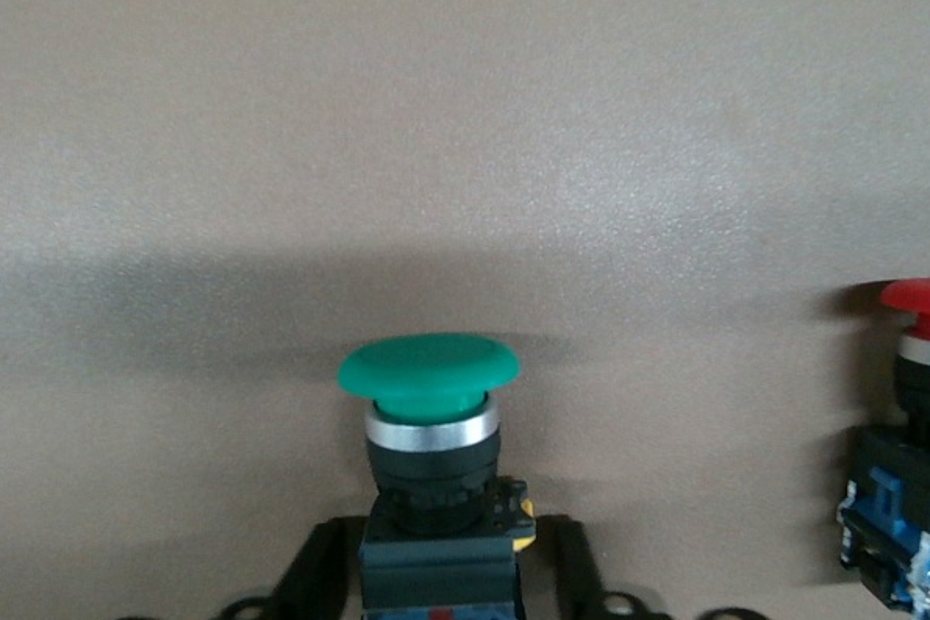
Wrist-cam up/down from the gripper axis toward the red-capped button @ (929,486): up
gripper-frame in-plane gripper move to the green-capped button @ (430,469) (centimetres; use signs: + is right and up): (-0.2, 3.5)
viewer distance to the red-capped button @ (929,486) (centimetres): 13.1
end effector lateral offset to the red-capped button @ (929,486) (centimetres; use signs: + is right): 10.7
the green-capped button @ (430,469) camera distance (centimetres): 12.6
